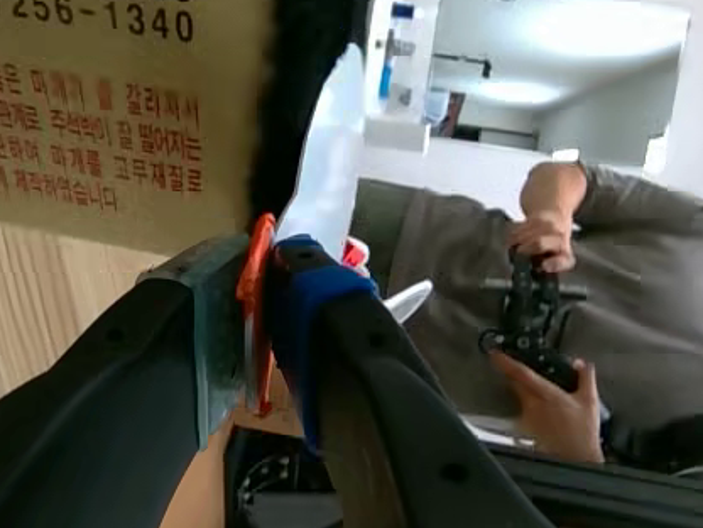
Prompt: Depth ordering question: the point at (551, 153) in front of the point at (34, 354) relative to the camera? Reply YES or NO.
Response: NO

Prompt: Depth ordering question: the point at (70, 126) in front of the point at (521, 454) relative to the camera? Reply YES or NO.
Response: YES

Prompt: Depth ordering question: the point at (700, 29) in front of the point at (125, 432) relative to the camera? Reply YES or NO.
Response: NO

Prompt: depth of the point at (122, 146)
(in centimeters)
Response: 14.5

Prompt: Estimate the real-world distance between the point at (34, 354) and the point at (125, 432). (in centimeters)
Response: 20.6

